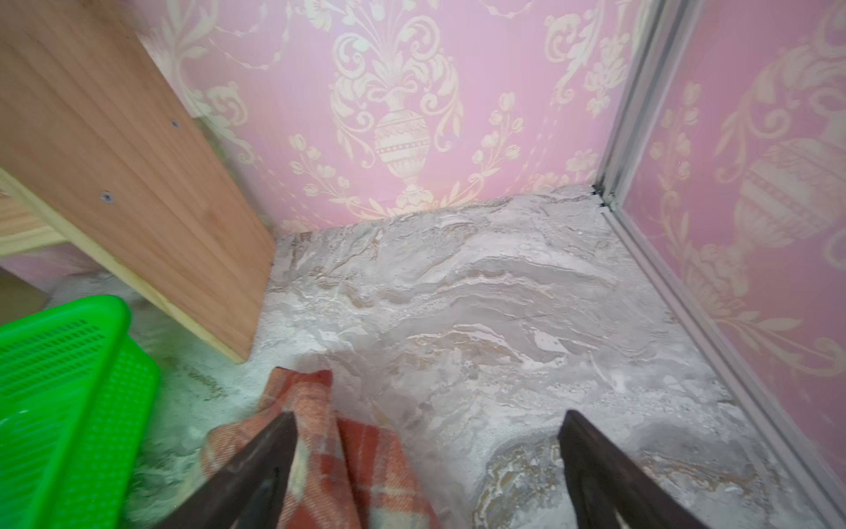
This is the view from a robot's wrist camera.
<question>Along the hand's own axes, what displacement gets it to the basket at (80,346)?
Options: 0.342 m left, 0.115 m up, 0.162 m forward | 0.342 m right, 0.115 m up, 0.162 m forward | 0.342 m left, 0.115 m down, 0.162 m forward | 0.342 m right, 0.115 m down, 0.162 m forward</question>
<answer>0.342 m left, 0.115 m down, 0.162 m forward</answer>
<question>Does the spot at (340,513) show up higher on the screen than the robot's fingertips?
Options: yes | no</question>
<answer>no</answer>
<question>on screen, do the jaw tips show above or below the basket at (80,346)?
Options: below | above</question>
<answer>below</answer>
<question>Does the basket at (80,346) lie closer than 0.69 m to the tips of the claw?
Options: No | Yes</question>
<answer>Yes</answer>
